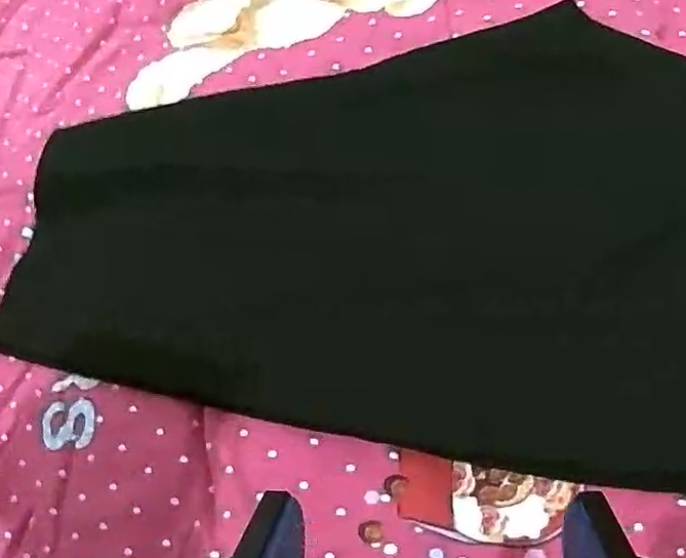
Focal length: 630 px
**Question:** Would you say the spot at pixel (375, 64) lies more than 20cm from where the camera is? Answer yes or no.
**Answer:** Yes

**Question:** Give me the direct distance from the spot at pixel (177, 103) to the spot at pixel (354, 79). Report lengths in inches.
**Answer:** Approximately 4.5in

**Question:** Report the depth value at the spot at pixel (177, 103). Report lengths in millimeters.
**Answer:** Approximately 371mm

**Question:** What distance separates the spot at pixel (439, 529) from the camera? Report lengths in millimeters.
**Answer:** Approximately 235mm

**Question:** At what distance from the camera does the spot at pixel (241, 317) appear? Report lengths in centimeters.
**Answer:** Approximately 29.8cm

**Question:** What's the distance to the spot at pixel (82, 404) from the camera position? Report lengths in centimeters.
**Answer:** Approximately 30.7cm

